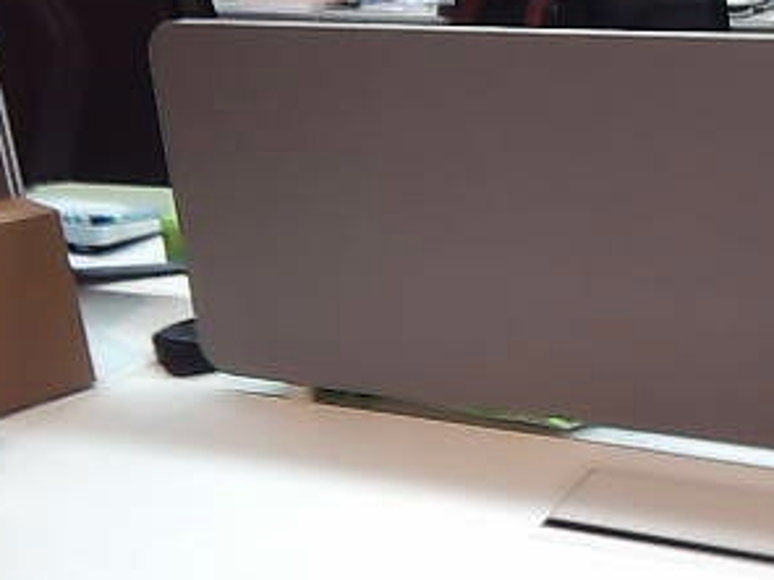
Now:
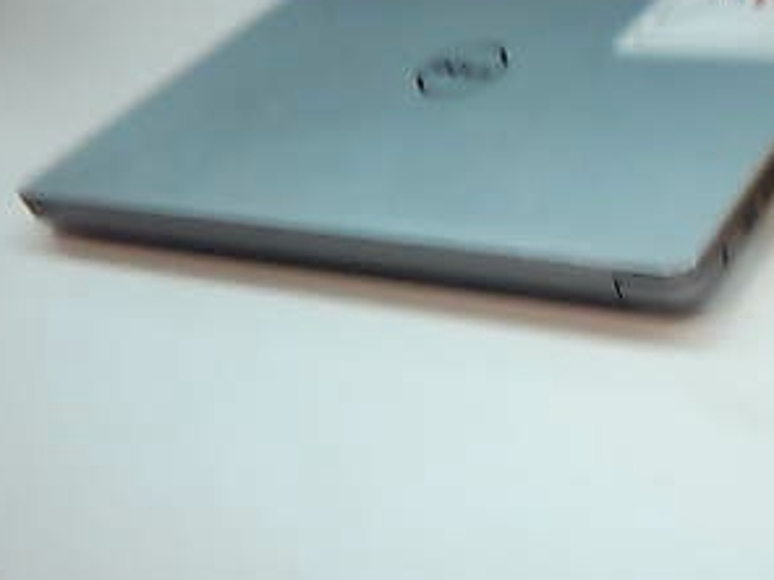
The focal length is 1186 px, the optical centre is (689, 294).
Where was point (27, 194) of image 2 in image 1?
out of view
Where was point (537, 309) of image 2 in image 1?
out of view
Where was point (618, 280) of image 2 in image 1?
out of view
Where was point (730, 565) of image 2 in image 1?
out of view
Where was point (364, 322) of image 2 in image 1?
out of view
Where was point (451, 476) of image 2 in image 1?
out of view
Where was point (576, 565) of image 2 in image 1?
out of view
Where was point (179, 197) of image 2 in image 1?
out of view
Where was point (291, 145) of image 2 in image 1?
out of view
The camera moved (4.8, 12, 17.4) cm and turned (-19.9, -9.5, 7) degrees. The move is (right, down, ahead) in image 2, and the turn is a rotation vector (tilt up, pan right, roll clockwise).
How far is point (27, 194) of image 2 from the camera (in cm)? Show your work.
Same point in image 1: out of view, so can't triangulate
Estimated depth ≈ 49.7 cm
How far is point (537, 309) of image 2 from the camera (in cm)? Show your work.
Same point in image 1: out of view, so can't triangulate
Estimated depth ≈ 39.0 cm
